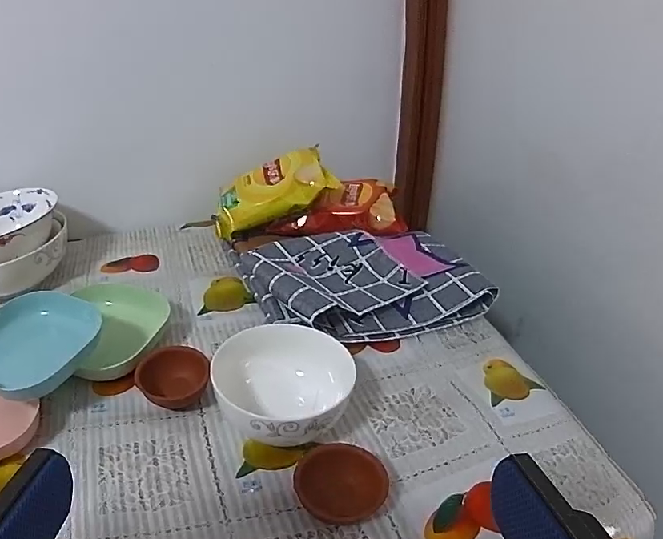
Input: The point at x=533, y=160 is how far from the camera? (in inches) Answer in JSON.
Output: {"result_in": 25}
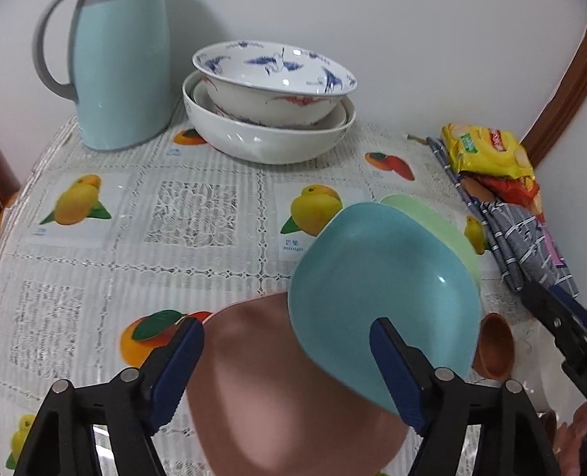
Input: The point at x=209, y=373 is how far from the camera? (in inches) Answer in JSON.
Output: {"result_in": 6}
